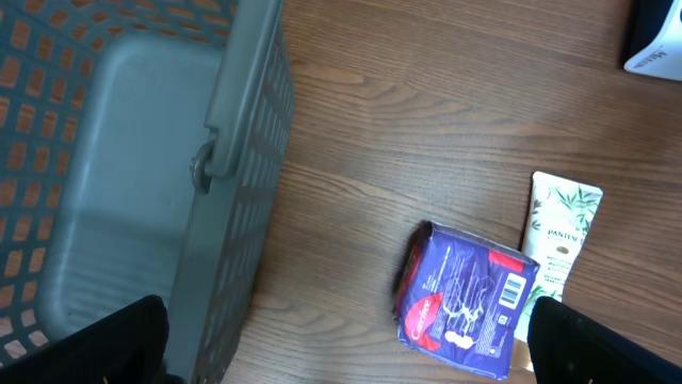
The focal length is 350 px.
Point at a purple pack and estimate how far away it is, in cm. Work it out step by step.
Pixel: (470, 276)
Endpoints: (445, 361), (481, 238)
Span in the image = √((481 − 445)² + (361 − 238)²) = 128 px
Physical span ≈ 13.0 cm
Depth = focal length × physical span / span in the image = 350 × 13.0 / 128 = 35.5 cm
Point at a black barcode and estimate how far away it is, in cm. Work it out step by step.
Pixel: (515, 284)
Endpoints: (506, 306), (518, 275)
Span in the image = √((518 − 506)² + (306 − 275)²) = 33 px
Physical span ≈ 3.3 cm
Depth = focal length × physical span / span in the image = 350 × 3.3 / 33 = 35.0 cm
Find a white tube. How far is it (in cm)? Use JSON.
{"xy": [565, 201], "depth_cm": 38.3}
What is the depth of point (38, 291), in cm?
39.6
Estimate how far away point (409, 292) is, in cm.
35.5
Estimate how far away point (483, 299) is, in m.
0.347
